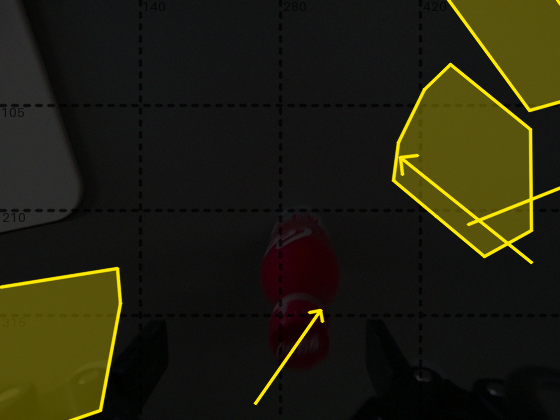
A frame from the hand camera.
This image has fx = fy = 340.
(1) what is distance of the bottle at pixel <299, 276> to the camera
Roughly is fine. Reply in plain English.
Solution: The camera is separated from the bottle at pixel <299, 276> by 18 cm.
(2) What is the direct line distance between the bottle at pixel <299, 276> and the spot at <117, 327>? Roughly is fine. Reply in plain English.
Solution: The segment joining the bottle at pixel <299, 276> and the spot at <117, 327> has a length of 22 cm.
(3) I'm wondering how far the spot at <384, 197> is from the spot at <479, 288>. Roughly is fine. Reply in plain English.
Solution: The distance of the spot at <479, 288> from the spot at <384, 197> is about 12 cm.
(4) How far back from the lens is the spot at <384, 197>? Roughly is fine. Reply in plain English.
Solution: Looking through the camera, the spot at <384, 197> is about 29 cm away.
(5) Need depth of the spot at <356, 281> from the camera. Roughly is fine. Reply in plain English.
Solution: By my estimate, the spot at <356, 281> is 30 cm from the camera.
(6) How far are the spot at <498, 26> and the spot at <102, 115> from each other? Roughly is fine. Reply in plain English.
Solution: The straight-line distance between the spot at <498, 26> and the spot at <102, 115> is 32 cm.
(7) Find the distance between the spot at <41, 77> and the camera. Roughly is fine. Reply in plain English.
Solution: The distance between the lens and the spot at <41, 77> is 27 cm.
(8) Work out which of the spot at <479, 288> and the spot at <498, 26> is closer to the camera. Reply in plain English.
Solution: Depth-wise, of the spot at <479, 288> and the spot at <498, 26>, the nearer is the spot at <498, 26>.
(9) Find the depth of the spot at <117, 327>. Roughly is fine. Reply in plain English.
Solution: From the viewpoint of this photo, the spot at <117, 327> is 31 cm away.
